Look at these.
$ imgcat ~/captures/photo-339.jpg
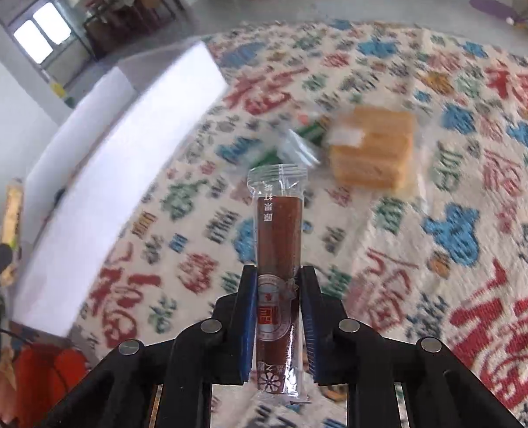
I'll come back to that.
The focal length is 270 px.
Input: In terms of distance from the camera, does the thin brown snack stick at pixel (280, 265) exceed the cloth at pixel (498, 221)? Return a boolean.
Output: false
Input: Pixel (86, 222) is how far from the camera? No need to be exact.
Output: about 0.29 m
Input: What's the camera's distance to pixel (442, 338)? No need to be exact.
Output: about 0.16 m
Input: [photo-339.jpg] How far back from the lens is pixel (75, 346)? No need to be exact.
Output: about 0.28 m
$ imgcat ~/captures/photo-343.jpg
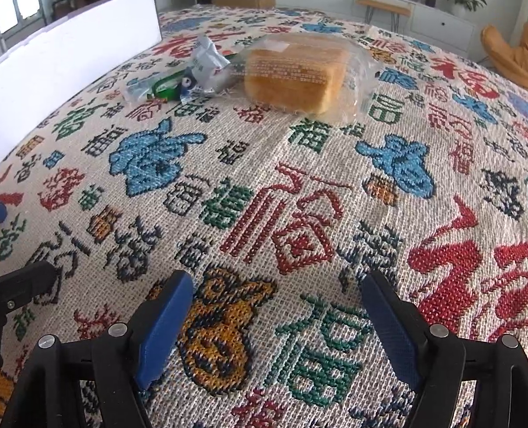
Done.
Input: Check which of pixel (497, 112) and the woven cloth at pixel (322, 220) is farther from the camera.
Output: pixel (497, 112)
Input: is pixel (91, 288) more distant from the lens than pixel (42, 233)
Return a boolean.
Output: false
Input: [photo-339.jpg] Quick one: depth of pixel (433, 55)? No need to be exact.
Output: about 0.31 m
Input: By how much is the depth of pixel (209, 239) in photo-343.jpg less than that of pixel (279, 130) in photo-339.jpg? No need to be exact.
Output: 0.20 m
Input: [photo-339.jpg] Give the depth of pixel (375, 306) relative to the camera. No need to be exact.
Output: about 0.20 m
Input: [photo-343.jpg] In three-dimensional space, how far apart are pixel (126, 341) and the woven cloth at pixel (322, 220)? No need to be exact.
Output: about 0.11 m
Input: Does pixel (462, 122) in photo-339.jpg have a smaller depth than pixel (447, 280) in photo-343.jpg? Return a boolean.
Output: false
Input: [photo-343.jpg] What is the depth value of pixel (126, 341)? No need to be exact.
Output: about 0.07 m
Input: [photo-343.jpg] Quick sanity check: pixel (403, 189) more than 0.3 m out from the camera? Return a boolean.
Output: false
